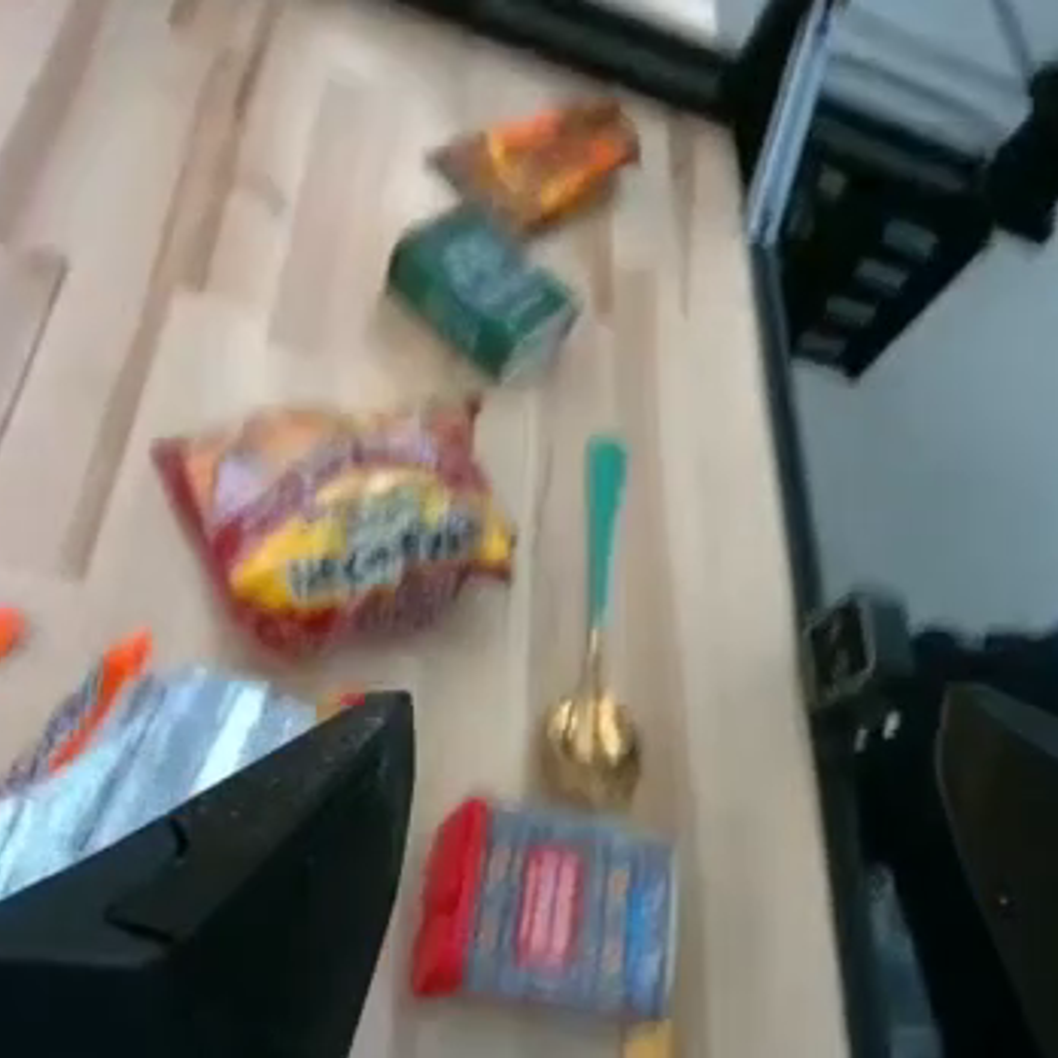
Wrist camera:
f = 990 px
Of the green box at pixel (494, 302) and the gold spoon at pixel (588, 725), the one sitting further away is the green box.
The real width of the orange-and-red ramen packet at pixel (335, 503) is roughly 4.5 inches.
Measured across, the green box at pixel (494, 302) comes to 2.4 inches.
Taking its longest dimension, the green box at pixel (494, 302) measures about 3.6 inches.
The distance from the camera to the orange-and-red ramen packet at pixel (335, 503) is 15.1 inches.
